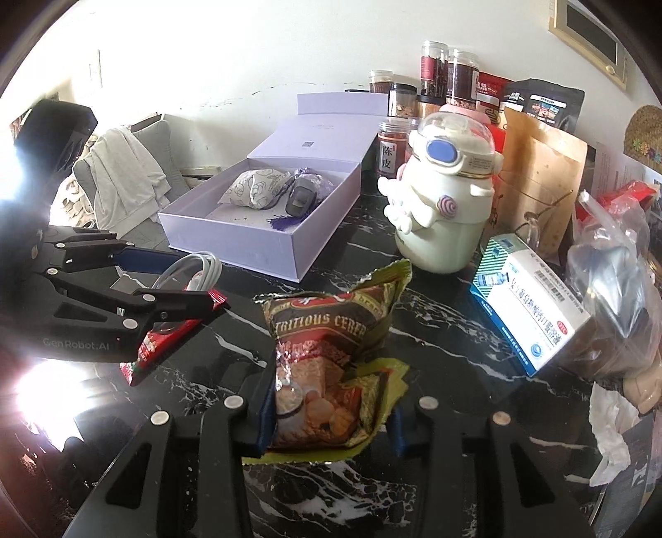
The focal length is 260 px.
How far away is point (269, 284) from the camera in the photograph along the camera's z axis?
0.265 meters

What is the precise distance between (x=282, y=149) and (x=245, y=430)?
0.468 meters

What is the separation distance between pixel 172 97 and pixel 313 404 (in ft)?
4.147

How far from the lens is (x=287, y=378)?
0.277 ft

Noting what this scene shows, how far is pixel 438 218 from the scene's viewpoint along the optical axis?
20.5 centimetres

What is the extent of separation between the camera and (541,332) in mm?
155

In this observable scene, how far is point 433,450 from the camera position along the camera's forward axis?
2.08 inches

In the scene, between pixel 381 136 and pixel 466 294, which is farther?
pixel 381 136

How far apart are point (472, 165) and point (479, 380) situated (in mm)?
181

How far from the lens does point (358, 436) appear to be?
0.077 metres

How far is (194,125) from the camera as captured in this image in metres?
0.783

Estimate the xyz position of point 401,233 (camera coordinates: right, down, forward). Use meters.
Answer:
(0.076, -0.055, 0.257)

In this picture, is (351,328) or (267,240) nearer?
(351,328)

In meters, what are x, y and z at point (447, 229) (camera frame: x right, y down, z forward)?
(0.110, -0.053, 0.214)

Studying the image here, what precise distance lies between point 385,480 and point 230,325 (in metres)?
0.188

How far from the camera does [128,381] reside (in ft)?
0.575

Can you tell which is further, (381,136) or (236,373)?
(381,136)

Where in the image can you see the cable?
(211, 270)
